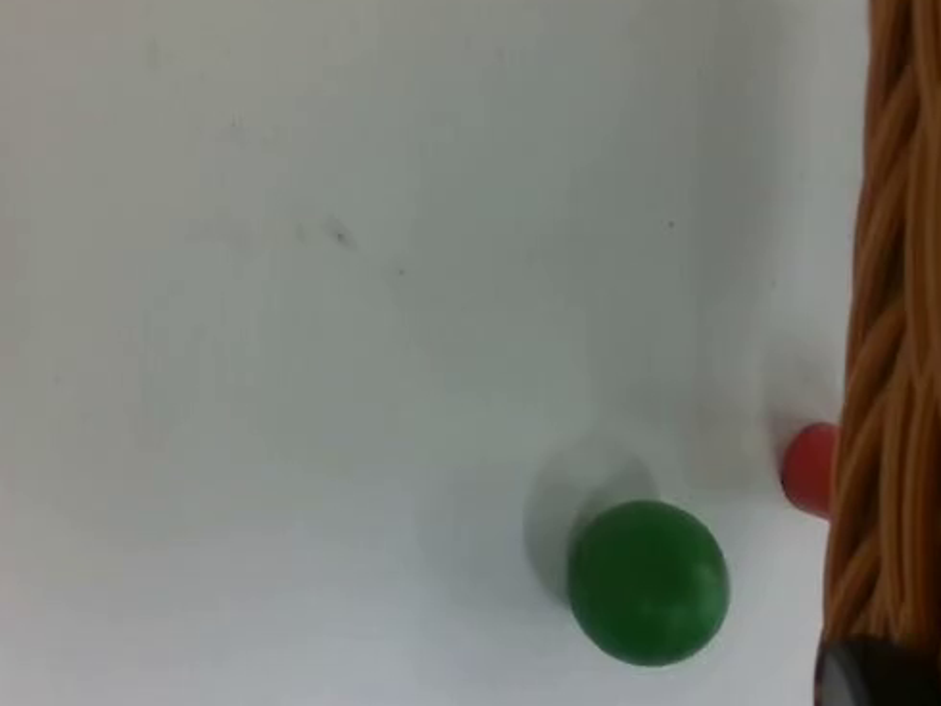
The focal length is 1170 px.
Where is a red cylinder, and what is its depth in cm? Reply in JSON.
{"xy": [807, 476], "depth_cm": 35.0}
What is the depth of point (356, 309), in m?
0.293
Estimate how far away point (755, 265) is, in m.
0.344
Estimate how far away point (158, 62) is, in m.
0.266
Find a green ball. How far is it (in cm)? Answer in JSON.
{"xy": [650, 572], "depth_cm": 30.3}
